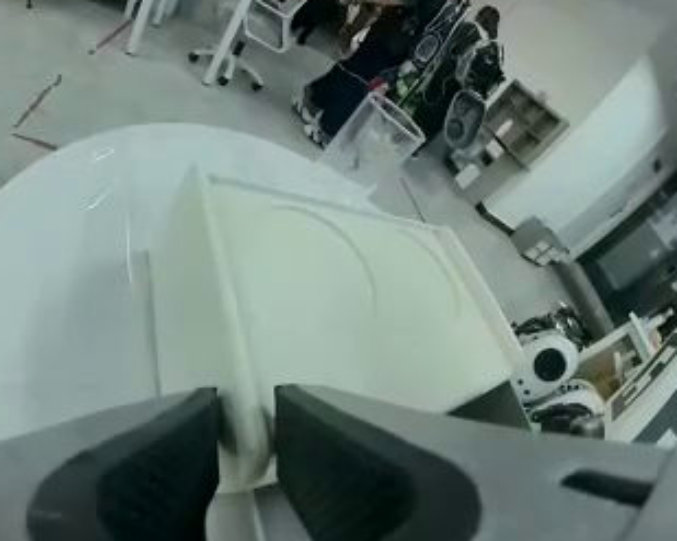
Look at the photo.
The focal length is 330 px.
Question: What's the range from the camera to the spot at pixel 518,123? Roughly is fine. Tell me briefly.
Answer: Depth: 336 centimetres.

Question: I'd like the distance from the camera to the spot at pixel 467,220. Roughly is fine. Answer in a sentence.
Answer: The depth is 329 centimetres.

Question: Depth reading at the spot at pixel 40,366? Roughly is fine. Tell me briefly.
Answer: 12 centimetres or so.

